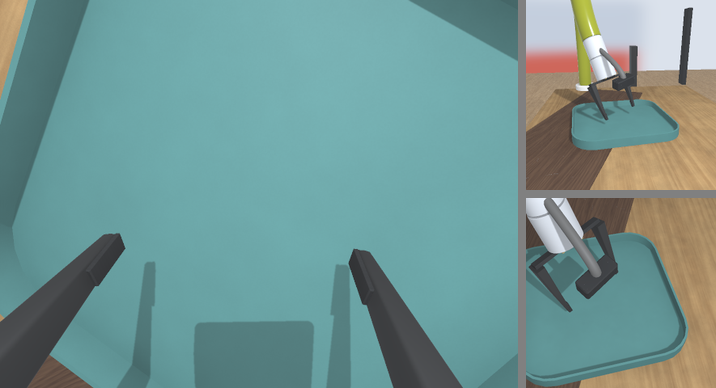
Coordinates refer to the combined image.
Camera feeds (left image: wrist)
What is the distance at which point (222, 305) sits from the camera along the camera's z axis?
0.431 ft

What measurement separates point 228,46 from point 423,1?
80 millimetres

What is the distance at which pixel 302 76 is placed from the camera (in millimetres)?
105

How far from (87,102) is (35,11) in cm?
3.9

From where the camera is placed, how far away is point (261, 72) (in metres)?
0.108

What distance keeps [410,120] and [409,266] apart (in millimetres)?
66

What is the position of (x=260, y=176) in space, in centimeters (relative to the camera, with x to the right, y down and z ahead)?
(0.1, -0.9, 11.6)

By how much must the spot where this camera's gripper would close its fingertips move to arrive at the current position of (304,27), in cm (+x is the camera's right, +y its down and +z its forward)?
(2.9, -9.4, 0.4)

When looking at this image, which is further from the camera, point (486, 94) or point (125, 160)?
point (125, 160)

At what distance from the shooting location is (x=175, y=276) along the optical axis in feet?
0.439

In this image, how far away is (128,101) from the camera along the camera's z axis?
0.399 ft

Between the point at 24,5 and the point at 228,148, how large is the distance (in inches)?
5.42

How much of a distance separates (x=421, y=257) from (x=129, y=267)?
15.4 cm

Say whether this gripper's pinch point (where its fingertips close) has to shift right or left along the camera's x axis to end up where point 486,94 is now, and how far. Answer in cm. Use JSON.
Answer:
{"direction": "right", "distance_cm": 10.0}

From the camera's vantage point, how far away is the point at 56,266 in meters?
0.149

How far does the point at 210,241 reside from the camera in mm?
126

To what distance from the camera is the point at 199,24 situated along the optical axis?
0.109 m

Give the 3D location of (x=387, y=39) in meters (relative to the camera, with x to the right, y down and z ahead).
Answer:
(0.053, -0.063, 0.097)

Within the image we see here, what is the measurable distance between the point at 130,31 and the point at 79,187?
0.088 meters

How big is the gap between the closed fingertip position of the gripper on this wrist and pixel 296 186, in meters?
0.041

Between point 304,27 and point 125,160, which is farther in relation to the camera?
point 125,160

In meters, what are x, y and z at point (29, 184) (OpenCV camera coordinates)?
(-0.138, -0.006, 0.142)

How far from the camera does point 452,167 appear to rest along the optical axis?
0.328ft
